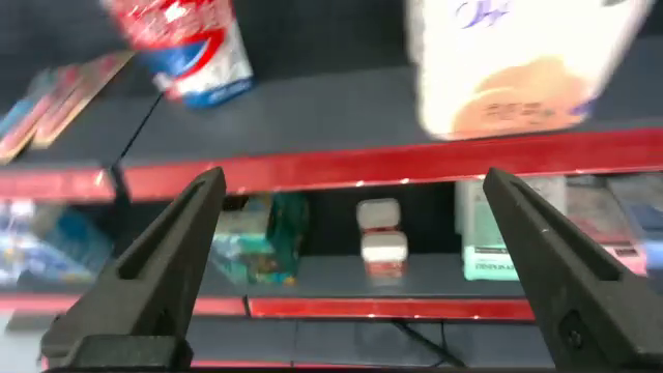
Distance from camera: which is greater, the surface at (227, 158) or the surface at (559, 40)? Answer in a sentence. The surface at (227, 158) is further.
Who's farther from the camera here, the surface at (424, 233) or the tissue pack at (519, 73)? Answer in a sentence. The surface at (424, 233), it's more distant.
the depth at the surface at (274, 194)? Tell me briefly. 60.4 cm or so.
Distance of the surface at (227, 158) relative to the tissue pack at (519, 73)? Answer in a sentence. That's roughly 28.0 cm.
